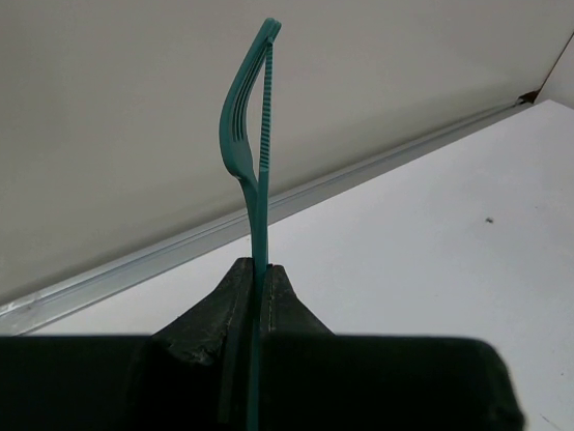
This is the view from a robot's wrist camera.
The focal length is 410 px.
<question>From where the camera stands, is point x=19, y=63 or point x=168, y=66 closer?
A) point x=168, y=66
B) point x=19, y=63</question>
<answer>B</answer>
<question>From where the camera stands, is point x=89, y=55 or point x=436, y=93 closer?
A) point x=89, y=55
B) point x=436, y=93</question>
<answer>A</answer>
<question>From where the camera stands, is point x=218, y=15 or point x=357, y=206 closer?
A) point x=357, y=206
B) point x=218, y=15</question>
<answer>B</answer>
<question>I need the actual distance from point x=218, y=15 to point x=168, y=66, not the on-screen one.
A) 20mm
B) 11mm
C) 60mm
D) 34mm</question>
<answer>C</answer>
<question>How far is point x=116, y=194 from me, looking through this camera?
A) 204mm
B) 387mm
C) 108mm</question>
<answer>B</answer>
